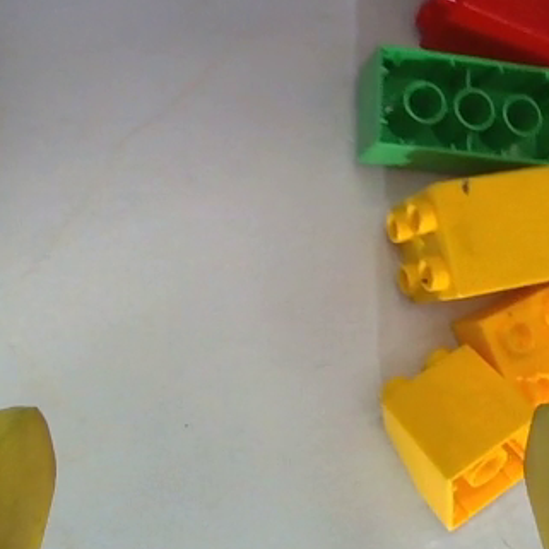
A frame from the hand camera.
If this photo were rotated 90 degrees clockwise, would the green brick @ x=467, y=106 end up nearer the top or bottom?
bottom

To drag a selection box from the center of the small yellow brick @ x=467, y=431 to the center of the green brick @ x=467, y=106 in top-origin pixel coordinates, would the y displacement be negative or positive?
negative

